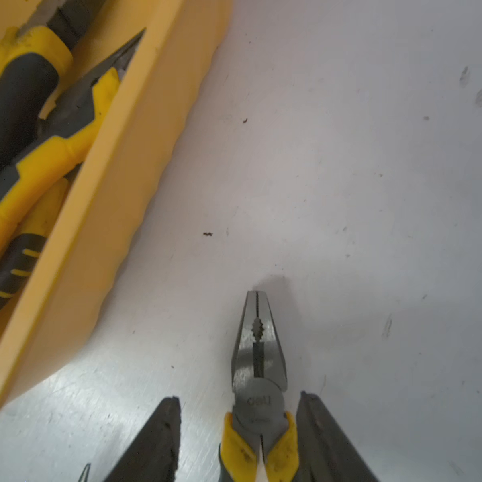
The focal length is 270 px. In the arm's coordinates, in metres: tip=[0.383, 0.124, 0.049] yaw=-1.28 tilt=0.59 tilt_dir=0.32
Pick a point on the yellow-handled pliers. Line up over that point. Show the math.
Yellow-handled pliers: pixel (259, 427)
Going straight down, the gripper lands at: (226, 380)
Gap right in the picture: about 0.013 m
Gap up in the picture: about -0.014 m
Picture right, in the arm's axes = (cos(yaw), sin(yaw)) = (cos(-1.28), sin(-1.28)) = (0.287, -0.958)
Picture up, in the arm's axes = (-sin(yaw), cos(yaw)) = (0.958, 0.287)
Move = gap right * picture right + gap up * picture up = 0.013 * (0.287, -0.958) + (-0.014) * (0.958, 0.287) = (-0.010, -0.016) m
Target = tip + move = (0.383, 0.124) + (-0.010, -0.016) = (0.373, 0.108) m
Length of the move = sqrt((-0.010)^2 + (-0.016)^2) = 0.019 m
Already lined up (within 0.02 m)? 0.019 < 0.02, so yes
